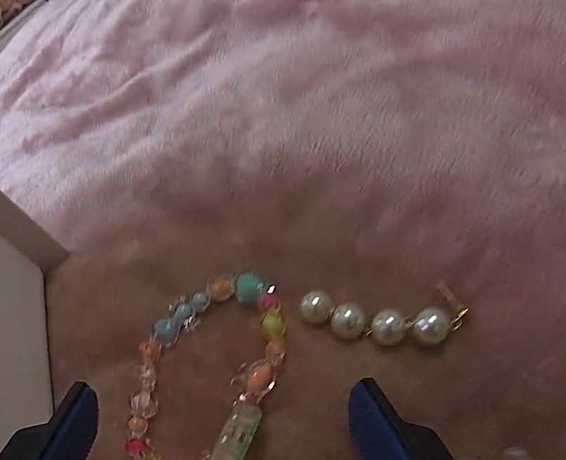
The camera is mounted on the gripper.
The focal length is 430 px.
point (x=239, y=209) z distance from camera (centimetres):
18.3
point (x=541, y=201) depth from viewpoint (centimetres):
12.9
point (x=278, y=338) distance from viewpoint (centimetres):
14.5
